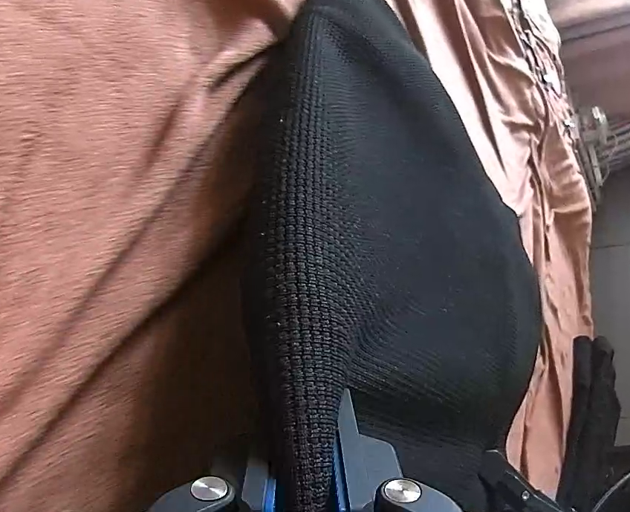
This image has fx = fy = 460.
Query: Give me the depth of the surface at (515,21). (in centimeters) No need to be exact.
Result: 68 centimeters
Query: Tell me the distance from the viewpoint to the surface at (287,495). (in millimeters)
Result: 84 millimeters
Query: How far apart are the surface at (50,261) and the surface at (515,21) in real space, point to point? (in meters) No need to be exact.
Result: 0.82 meters
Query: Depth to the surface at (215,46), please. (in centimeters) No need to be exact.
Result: 16 centimeters
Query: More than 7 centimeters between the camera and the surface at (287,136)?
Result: yes
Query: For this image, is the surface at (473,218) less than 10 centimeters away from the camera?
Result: no
